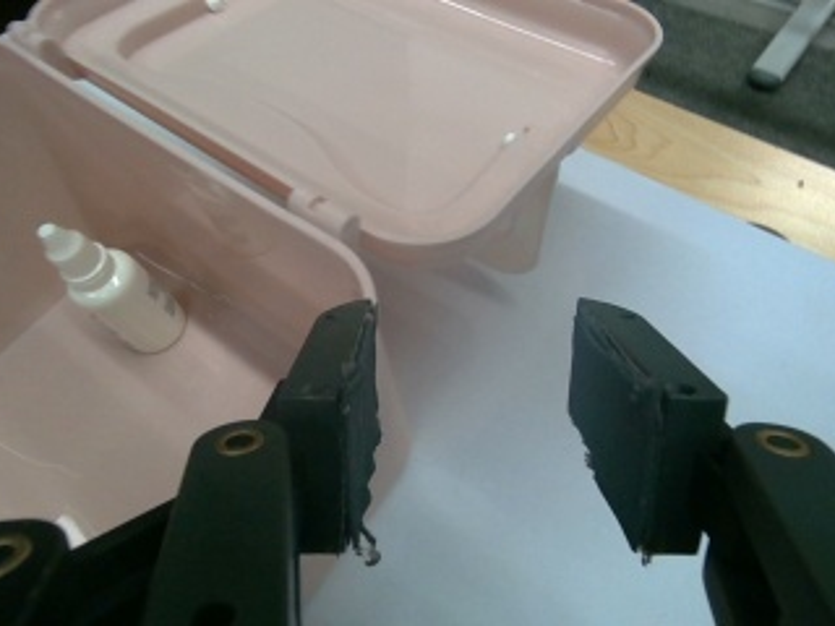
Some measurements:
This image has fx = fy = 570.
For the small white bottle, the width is three centimetres.
